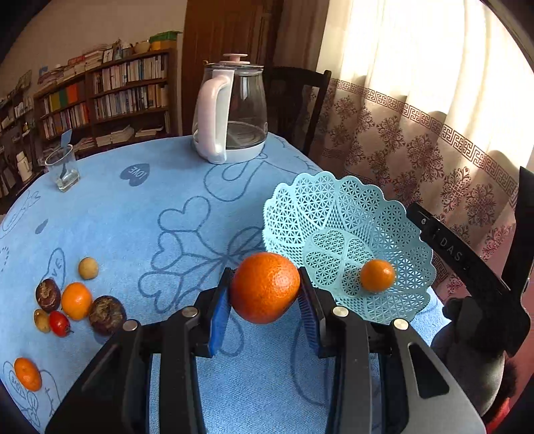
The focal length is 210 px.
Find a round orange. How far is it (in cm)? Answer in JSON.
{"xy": [266, 282], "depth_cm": 9.3}
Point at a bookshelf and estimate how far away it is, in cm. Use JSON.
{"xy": [132, 91], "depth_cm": 121.1}
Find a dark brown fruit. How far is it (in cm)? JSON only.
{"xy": [106, 312], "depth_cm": 13.3}
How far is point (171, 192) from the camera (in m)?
0.289
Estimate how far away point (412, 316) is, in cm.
13.4
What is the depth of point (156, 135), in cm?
152.8
